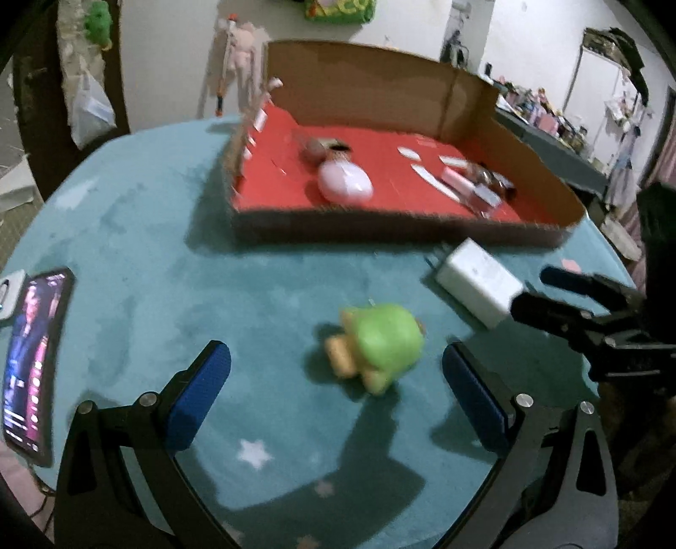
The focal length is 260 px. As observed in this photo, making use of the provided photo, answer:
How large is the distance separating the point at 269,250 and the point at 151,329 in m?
0.100

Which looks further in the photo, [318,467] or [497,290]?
[497,290]

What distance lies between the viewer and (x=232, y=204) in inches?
5.79

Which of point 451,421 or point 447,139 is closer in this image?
point 451,421

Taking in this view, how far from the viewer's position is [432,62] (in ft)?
0.908

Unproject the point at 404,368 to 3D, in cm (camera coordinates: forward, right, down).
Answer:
(12.2, 3.4, 5.0)

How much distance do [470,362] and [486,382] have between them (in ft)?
0.045

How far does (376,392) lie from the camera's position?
0.391 ft

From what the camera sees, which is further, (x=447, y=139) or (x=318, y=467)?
(x=447, y=139)

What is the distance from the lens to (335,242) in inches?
7.68

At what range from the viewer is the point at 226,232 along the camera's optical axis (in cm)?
19.0

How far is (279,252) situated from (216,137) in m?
0.258

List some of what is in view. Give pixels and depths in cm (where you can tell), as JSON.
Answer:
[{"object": "little green toy", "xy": [380, 346], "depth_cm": 11.5}, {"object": "white charger block", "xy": [475, 287], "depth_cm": 15.8}, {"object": "phone", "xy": [34, 358]}, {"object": "teal tablecloth", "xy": [139, 236], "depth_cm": 17.6}, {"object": "cardboard tray", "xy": [380, 230], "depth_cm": 18.3}]

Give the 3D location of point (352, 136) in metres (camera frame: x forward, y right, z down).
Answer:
(0.337, 0.024, -0.191)

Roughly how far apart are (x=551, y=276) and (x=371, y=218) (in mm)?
178

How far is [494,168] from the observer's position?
1.080ft

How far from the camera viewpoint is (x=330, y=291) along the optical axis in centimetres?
16.7

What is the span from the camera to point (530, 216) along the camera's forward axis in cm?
26.5
